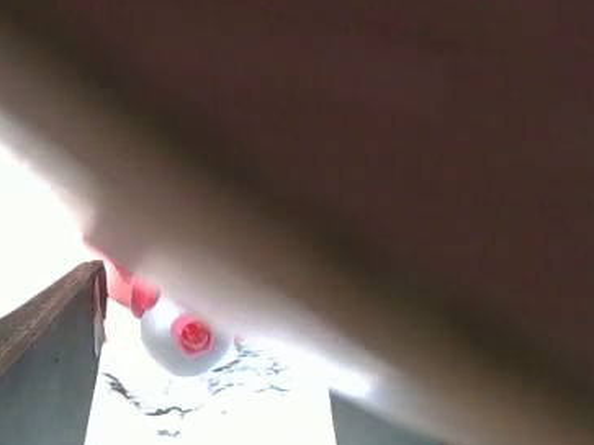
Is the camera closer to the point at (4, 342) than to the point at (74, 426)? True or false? True
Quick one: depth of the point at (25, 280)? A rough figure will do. 0.18 metres
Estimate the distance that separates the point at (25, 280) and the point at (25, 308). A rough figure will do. 0.08 metres
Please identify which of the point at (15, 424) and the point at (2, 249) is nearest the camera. The point at (15, 424)
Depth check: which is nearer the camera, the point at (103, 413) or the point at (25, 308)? The point at (25, 308)
